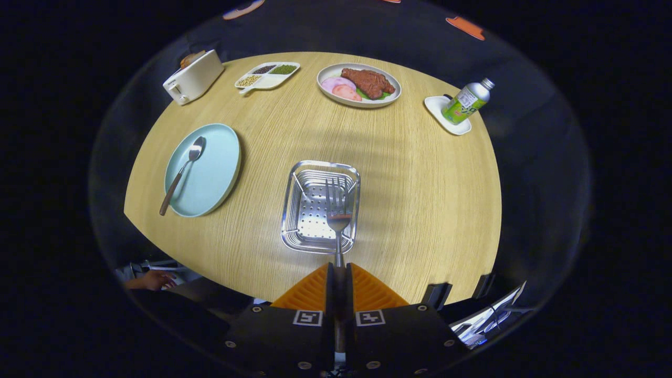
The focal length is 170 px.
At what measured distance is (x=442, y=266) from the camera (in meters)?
0.264

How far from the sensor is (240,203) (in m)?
0.265

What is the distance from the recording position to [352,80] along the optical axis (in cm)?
32.3

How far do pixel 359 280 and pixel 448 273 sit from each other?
0.899 feet

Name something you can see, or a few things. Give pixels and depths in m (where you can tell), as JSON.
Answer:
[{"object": "table", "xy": [420, 184], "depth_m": 0.296}, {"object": "pale blue plate", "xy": [215, 173], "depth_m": 0.262}, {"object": "wire cutlery holder", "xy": [294, 210]}, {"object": "bottle", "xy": [466, 101], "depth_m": 0.246}, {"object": "small white tray", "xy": [438, 109], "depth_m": 0.346}, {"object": "toaster", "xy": [193, 77]}]

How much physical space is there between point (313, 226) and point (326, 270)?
0.434 feet

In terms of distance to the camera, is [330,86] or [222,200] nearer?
[222,200]

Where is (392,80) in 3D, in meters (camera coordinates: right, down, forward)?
(0.134, -0.340, 0.331)

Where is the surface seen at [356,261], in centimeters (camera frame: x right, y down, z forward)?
(2.6, 12.2, 25.8)

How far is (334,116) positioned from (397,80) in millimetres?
277

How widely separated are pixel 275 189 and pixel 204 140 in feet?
0.751

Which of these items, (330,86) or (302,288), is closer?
(302,288)

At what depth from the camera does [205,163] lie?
26.4cm

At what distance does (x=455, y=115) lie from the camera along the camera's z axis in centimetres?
30.9

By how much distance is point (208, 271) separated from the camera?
0.764ft

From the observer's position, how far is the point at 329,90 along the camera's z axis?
0.314m

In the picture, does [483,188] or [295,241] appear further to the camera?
[483,188]

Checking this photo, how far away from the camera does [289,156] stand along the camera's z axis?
0.943ft
